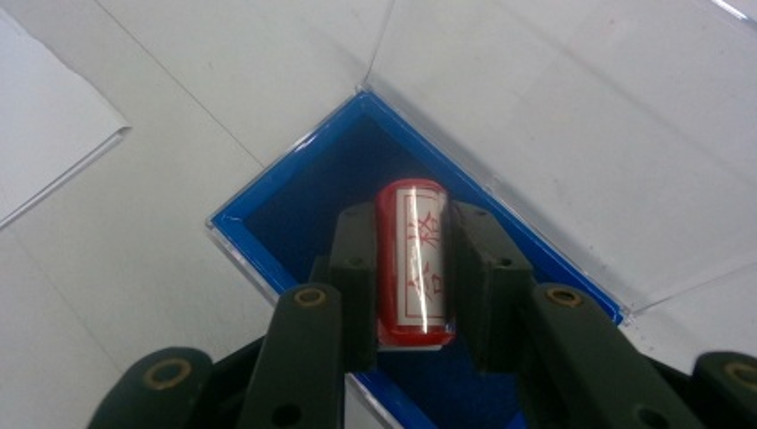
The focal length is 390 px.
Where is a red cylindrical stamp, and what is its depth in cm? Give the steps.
Location: (411, 201)
Opposite edges: (411, 179), (416, 345)
Span in the image = √((416 − 411)² + (345 − 179)²) = 166 px
Real span ≈ 3.9 cm
Depth = focal length × real span ÷ span in the image = 390 × 3.9 ÷ 166 = 9.2 cm
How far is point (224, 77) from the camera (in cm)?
18.2
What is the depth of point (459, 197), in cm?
15.3
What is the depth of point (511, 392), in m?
0.132
